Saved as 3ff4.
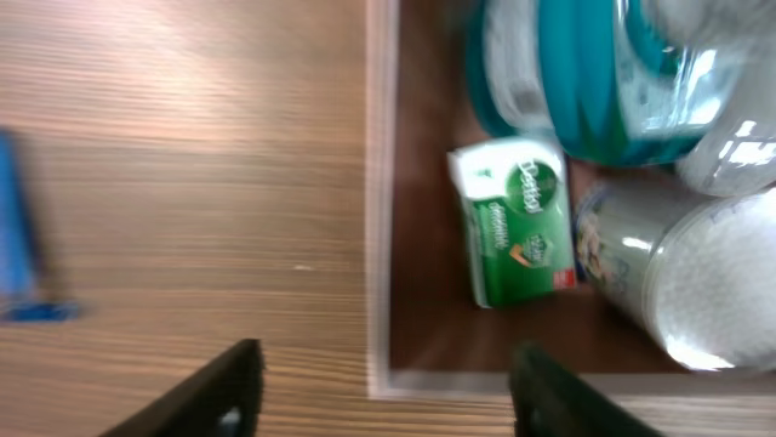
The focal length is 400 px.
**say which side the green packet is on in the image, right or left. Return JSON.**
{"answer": "right"}

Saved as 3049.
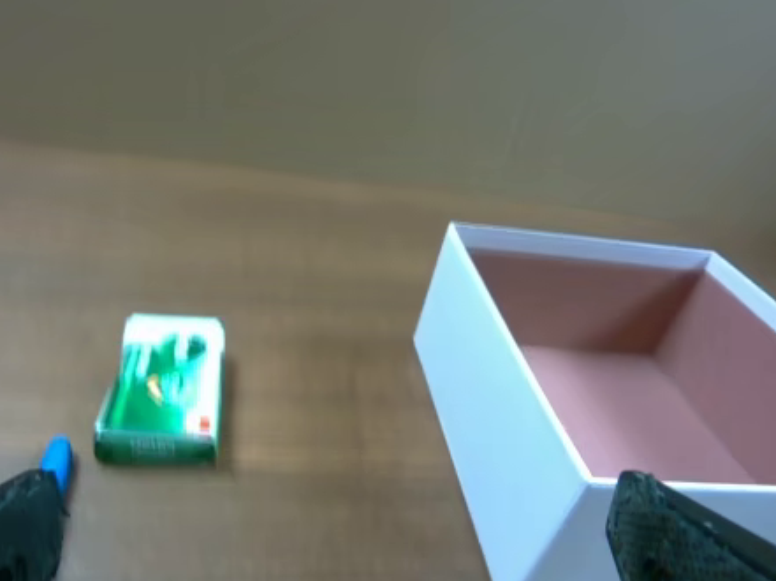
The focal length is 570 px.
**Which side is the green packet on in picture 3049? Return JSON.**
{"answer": "left"}

